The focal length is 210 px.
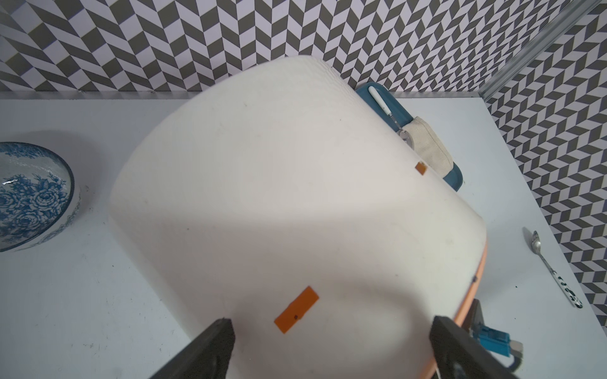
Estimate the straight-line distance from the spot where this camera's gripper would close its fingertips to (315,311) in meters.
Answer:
0.006

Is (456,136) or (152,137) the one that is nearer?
(152,137)

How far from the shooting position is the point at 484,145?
0.568 meters

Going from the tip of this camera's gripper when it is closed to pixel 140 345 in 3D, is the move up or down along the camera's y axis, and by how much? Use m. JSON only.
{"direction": "down", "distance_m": 0.112}

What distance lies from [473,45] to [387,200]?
58.9cm

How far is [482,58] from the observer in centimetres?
53.4

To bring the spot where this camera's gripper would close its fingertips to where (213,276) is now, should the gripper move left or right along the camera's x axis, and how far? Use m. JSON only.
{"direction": "left", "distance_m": 0.051}

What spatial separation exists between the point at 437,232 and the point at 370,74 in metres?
0.466

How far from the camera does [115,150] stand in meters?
0.318

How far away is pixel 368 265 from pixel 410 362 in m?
0.041

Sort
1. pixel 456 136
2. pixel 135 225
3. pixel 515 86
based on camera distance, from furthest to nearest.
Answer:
1. pixel 515 86
2. pixel 456 136
3. pixel 135 225

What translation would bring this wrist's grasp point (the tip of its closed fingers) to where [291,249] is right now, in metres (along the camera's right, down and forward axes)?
(-0.013, -0.029, 0.006)

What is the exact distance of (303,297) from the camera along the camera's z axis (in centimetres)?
9.5

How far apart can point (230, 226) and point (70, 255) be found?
317 millimetres

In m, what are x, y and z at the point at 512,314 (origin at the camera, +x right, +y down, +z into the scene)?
(0.377, 0.208, 0.416)

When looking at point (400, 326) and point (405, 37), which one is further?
point (405, 37)

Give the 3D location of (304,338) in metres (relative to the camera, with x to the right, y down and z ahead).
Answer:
(-0.007, 0.055, 0.092)

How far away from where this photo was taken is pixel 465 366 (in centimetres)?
6.8

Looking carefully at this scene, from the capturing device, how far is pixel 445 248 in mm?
118

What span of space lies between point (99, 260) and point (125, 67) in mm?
272

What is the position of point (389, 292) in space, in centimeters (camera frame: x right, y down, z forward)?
(3.2, 3.9, 9.8)

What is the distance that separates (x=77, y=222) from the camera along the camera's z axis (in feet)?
0.909

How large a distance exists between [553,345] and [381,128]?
1.935ft

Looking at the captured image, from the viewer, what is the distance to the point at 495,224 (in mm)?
485

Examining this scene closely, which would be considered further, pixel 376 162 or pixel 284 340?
pixel 376 162

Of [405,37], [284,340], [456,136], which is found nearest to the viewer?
[284,340]

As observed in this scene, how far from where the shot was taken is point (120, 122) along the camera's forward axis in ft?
1.095
